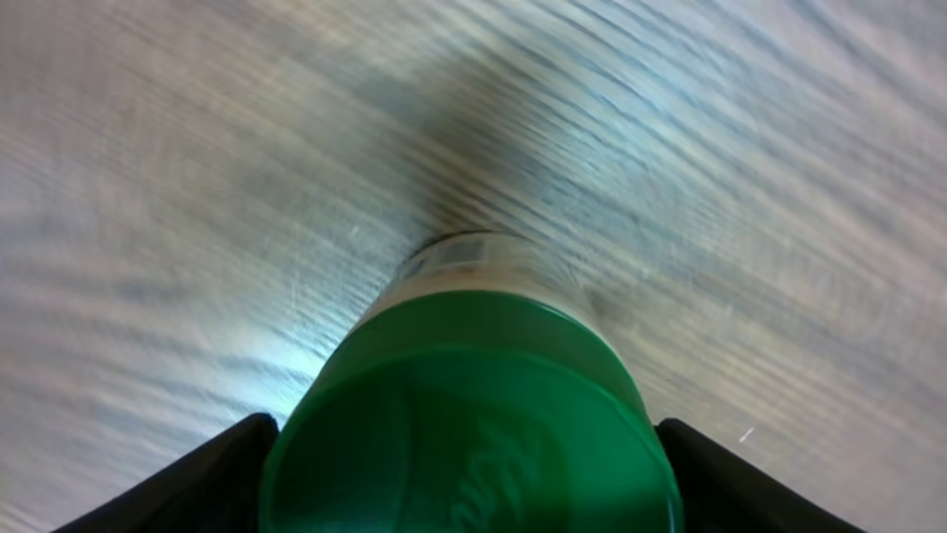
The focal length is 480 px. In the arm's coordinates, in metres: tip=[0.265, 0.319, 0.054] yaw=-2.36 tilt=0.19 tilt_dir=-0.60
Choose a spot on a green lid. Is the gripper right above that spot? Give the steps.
Green lid: at (468, 427)
Going straight down, the gripper lands at: (477, 325)
Error right in the picture: about 0.001 m
Error up in the picture: about 0.019 m, ignoring height (the point only appears below the landing spot because of the viewpoint)
Picture right, in the arm's axes = (cos(yaw), sin(yaw)) = (cos(-2.36), sin(-2.36)) = (-0.710, -0.704)
Picture up, in the arm's axes = (-sin(yaw), cos(yaw)) = (0.704, -0.710)
Move = error right * picture right + error up * picture up = 0.001 * (-0.710, -0.704) + 0.019 * (0.704, -0.710) = (0.013, -0.014) m
New position = tip + move = (0.265, 0.319) + (0.013, -0.014) = (0.278, 0.305) m
Distance to move = sqrt(0.013^2 + (-0.014)^2) = 0.019 m
Lined up (within 0.02 m)? 0.019 < 0.02, so yes
